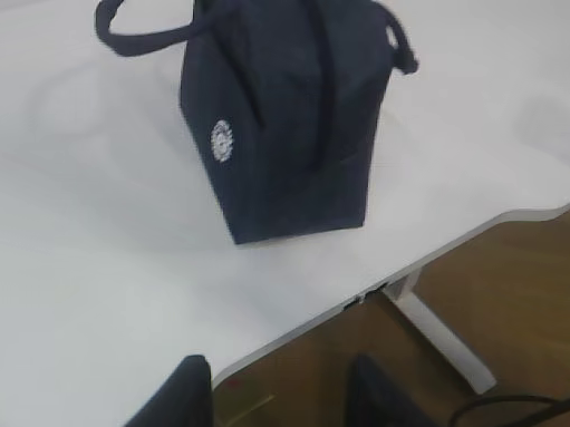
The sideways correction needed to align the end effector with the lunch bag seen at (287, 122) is 0.8 cm to the right.
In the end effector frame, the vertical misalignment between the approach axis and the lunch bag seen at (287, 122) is 2.1 cm up.
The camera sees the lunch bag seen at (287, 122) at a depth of 36.3 cm.
